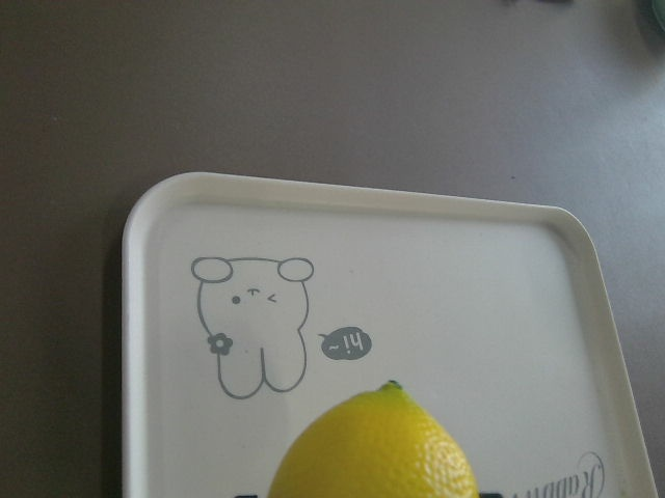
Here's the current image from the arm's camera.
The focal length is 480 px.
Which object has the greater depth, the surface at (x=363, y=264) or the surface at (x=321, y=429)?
the surface at (x=363, y=264)
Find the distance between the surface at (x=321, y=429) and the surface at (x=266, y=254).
12.0 centimetres
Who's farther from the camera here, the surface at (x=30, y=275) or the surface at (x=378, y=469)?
the surface at (x=30, y=275)
